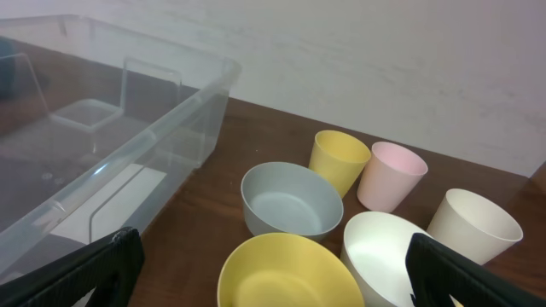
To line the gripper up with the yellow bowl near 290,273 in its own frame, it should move 0.7 in right and 5.9 in down.
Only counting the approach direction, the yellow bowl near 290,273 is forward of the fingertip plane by 5.0 in.
